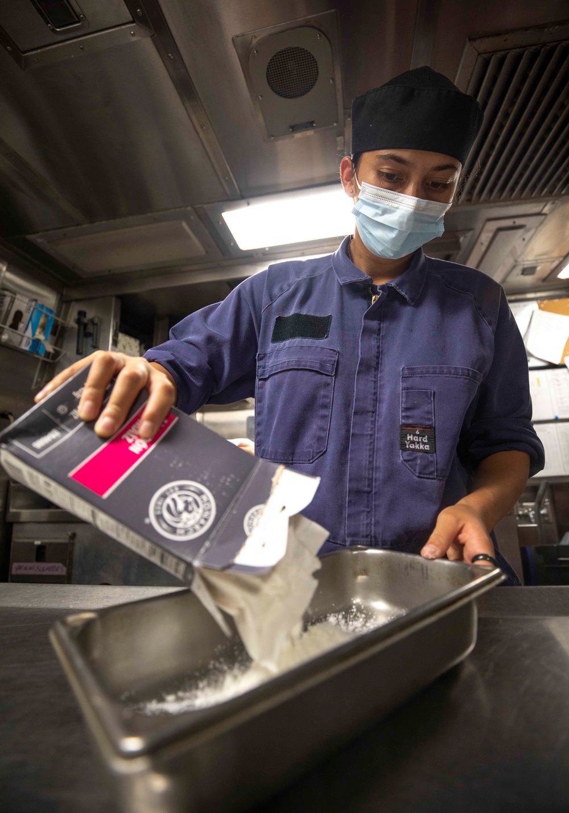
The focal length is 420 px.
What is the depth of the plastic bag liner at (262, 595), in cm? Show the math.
Endpoints: (222, 629), (325, 530)
True span: about 14.1 cm
Span in pixels = sqrt((325 - 222)^2 + (629 - 530)^2) = 143 px
Distance from the camera = focal length * true span / span in pixels = 420 * 14.1 / 143 = 41.4 cm
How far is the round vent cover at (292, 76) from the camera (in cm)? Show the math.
Endpoints: (265, 72), (318, 72)
True span: about 18.8 cm
Span in pixels = 318 - 265 = 53 px
Distance from the camera = focal length * true span / span in pixels = 420 * 18.8 / 53 = 149.0 cm
